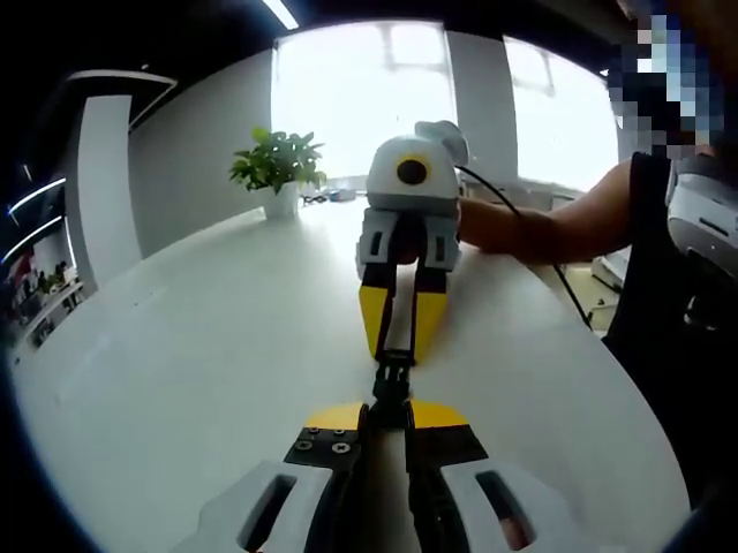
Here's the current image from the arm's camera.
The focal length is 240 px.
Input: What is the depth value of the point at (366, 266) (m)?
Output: 0.187 m.
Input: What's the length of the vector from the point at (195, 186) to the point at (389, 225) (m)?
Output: 2.866 m.
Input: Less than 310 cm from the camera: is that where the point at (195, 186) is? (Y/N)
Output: Y.
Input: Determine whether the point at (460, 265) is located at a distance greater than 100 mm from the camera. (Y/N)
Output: Y.
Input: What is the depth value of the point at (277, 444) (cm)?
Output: 10.5 cm.
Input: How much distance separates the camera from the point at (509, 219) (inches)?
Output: 11.7 in.
